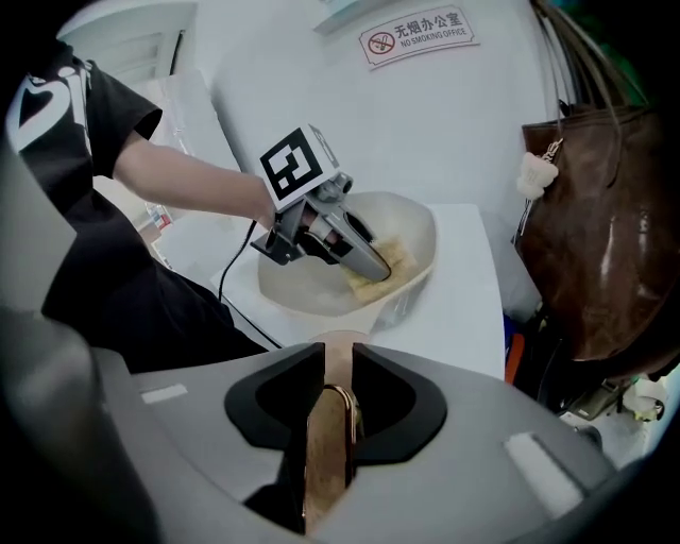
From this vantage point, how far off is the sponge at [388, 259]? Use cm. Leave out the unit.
18.8
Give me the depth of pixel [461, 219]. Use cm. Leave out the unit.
27.3
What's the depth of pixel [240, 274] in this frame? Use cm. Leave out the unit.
42.7
